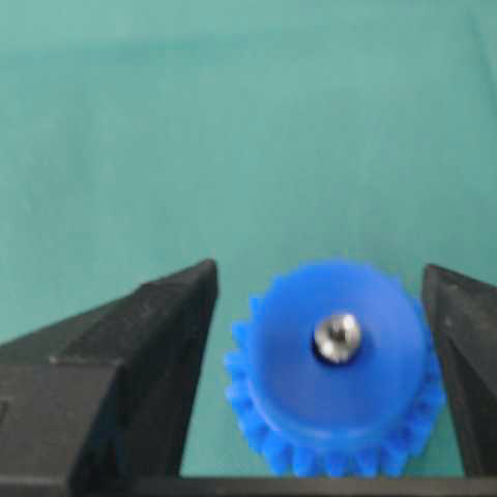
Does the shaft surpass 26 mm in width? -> no
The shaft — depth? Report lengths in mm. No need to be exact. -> 180
